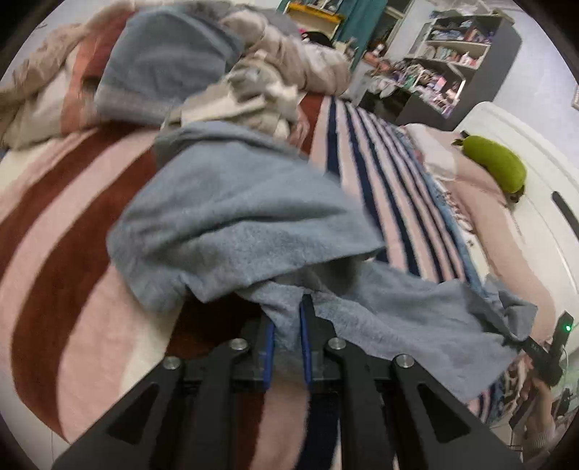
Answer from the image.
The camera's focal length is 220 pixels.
**From the camera's viewpoint, is the blue-grey fleece pants @ (235, 224) closer in than the striped blanket @ (362, 155)?**
yes

**Which is further into the scene, the point at (425, 254) or the rumpled beige duvet @ (300, 54)?**
the rumpled beige duvet @ (300, 54)

**What's the z-distance of the point at (152, 190) from the camera?**
approx. 11.0 cm

